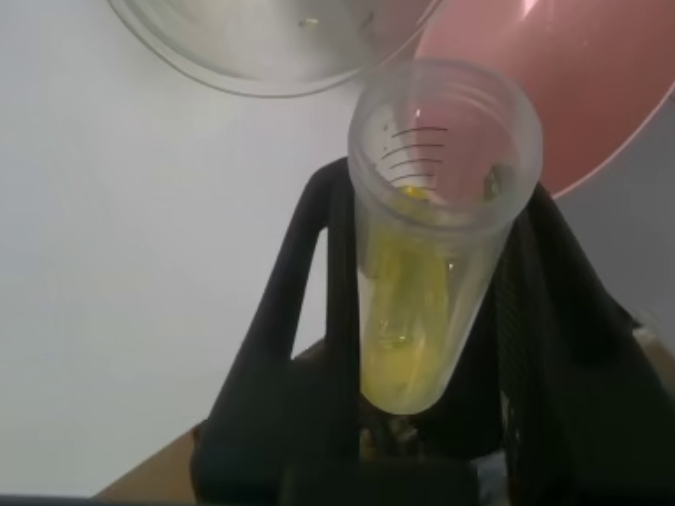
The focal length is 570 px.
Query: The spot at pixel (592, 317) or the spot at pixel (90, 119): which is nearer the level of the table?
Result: the spot at pixel (90, 119)
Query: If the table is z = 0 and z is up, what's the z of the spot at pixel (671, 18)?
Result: approximately 0.062 m
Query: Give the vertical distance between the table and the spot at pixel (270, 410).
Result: approximately 0.171 m
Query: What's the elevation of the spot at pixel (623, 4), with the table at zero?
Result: approximately 0.041 m
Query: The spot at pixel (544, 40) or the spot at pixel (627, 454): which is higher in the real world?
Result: the spot at pixel (627, 454)
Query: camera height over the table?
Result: approximately 0.208 m
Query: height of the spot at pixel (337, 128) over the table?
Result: approximately 0.000 m
